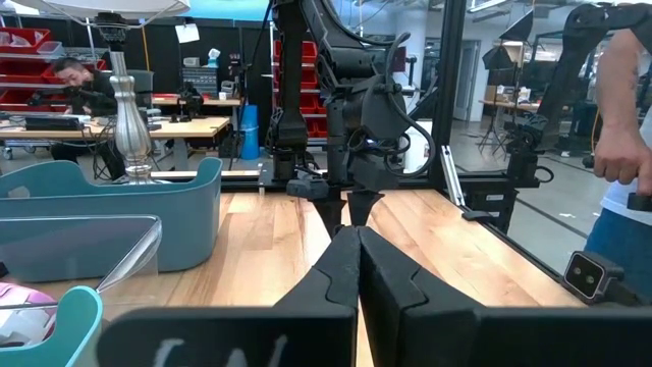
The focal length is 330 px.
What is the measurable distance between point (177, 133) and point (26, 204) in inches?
66.78

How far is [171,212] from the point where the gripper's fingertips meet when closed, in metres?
0.353

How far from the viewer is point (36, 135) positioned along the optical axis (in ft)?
6.208

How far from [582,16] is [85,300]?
853 millimetres

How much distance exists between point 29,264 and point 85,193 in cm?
15.6

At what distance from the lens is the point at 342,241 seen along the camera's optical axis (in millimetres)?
92

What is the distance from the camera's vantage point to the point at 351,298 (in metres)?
0.062

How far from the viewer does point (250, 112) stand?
428.8 centimetres

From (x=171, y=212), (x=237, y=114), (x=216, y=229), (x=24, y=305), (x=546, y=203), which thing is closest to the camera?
(x=24, y=305)

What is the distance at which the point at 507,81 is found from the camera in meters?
4.535

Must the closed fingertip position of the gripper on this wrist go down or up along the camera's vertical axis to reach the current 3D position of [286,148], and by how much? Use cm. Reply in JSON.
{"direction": "up", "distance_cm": 10.5}

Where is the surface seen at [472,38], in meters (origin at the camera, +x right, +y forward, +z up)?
(2.014, 4.598, 2.089)

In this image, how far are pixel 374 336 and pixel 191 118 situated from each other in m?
2.660

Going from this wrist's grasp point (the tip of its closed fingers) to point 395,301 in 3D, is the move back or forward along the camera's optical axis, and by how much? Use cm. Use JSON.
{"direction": "back", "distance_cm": 4.5}

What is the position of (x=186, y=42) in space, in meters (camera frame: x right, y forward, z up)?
(-1.818, 4.194, 1.853)

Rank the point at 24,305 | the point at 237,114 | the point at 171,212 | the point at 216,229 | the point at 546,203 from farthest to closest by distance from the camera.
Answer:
1. the point at 237,114
2. the point at 546,203
3. the point at 216,229
4. the point at 171,212
5. the point at 24,305

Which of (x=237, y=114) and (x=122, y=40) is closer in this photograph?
(x=122, y=40)

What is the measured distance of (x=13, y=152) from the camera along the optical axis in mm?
2973

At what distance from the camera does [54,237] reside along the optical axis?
37.4cm

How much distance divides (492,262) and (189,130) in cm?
188.9

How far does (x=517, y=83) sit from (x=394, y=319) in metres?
5.330

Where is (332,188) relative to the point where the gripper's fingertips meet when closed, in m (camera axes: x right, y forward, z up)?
(-0.005, 0.331, 0.018)

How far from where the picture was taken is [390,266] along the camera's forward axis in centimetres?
7.5

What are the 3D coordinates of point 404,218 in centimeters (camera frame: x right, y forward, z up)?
(14.6, 63.2, -6.1)

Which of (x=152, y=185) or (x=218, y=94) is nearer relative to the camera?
(x=152, y=185)

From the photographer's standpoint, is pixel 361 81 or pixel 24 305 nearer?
pixel 24 305

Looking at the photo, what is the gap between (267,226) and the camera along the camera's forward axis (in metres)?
0.582
